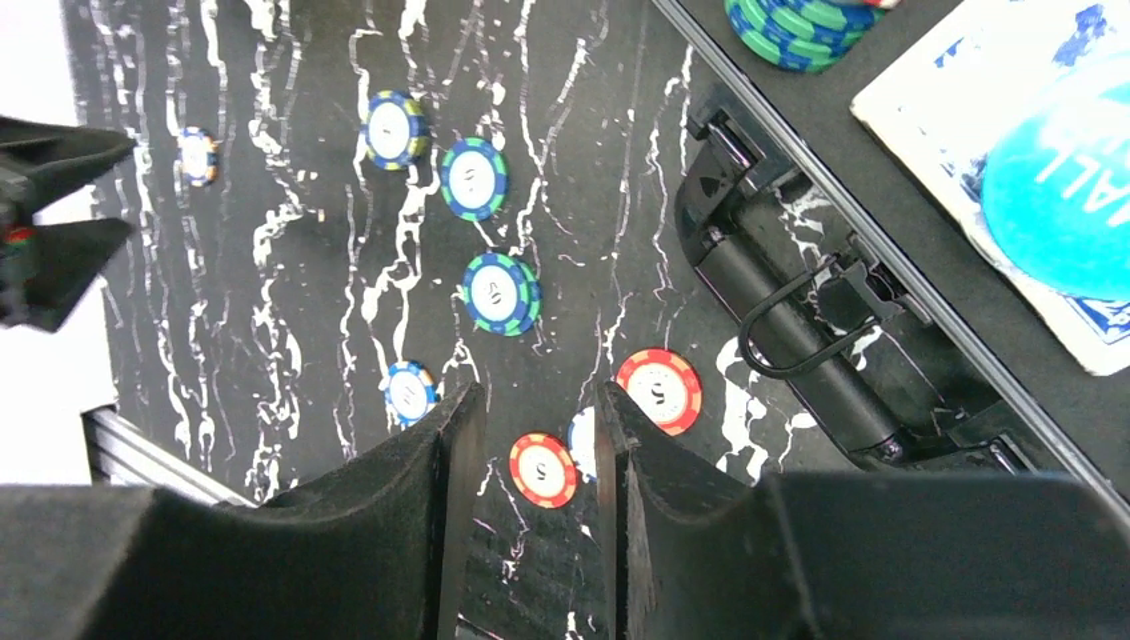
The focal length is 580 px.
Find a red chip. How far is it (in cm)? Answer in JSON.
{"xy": [544, 468], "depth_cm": 29.6}
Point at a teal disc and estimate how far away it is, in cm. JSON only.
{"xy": [1066, 202], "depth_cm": 11.9}
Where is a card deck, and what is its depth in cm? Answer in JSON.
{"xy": [953, 92], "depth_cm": 13.8}
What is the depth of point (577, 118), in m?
0.253
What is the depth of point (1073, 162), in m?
0.118
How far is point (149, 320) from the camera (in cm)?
48.7
